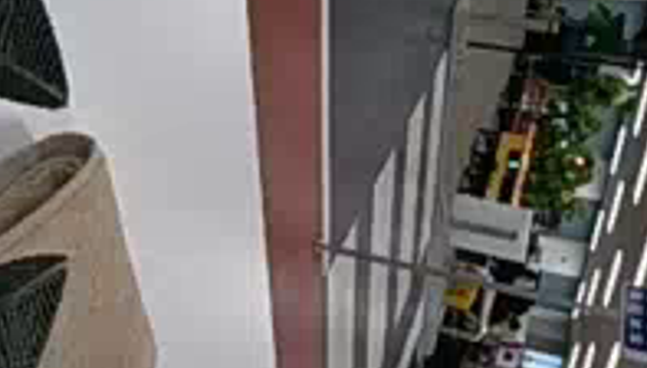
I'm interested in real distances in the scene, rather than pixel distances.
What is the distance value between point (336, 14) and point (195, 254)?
9.917 feet

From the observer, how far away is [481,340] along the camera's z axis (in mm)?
9955

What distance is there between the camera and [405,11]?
16.303 feet

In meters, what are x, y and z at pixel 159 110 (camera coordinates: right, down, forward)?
(-0.115, -0.052, 0.497)

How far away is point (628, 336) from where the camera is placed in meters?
3.218

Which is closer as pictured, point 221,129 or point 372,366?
point 221,129

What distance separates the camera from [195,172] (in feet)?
1.853

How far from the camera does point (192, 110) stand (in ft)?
1.775

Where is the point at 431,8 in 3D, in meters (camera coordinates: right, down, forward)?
(0.880, -1.435, 5.813)

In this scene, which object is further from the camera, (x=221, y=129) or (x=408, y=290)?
(x=408, y=290)

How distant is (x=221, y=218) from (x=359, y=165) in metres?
3.861

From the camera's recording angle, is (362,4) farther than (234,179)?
Yes

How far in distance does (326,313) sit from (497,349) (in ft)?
22.006

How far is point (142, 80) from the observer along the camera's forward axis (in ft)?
1.550

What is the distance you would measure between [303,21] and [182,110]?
2.615 meters

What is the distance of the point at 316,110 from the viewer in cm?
345.3

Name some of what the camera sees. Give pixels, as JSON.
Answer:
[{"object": "towel", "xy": [83, 333]}]

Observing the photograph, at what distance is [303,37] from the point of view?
3096 millimetres
